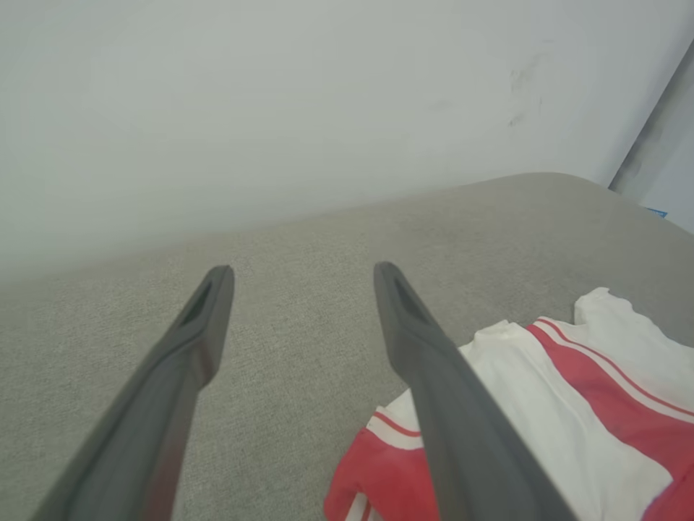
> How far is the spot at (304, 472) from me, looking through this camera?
The camera is separated from the spot at (304, 472) by 21.2 cm.
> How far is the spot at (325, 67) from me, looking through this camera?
The camera is separated from the spot at (325, 67) by 49.3 cm.
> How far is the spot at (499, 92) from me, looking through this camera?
The camera is separated from the spot at (499, 92) by 66.4 cm.
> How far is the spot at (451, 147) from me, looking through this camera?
The camera is separated from the spot at (451, 147) by 69.2 cm.
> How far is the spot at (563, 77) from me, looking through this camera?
The camera is separated from the spot at (563, 77) by 71.4 cm.
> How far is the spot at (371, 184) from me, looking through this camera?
The camera is separated from the spot at (371, 184) by 65.8 cm.
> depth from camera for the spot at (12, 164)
Along the camera's viewing axis, the spot at (12, 164) is 38.5 cm out.
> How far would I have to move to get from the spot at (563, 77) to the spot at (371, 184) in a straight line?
A straight line from the spot at (563, 77) to the spot at (371, 184) would be 45.3 cm long.
